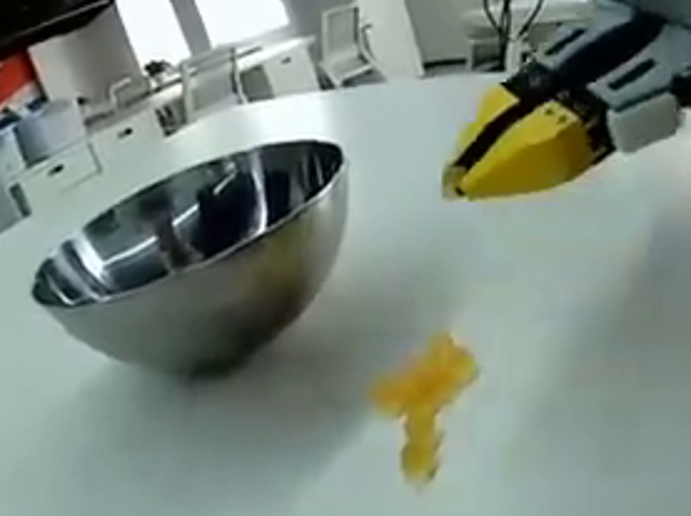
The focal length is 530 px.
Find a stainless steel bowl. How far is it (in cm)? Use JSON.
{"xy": [185, 280], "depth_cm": 22.8}
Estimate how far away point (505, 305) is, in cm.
27.9
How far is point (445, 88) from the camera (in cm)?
78.4
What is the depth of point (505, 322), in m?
0.27
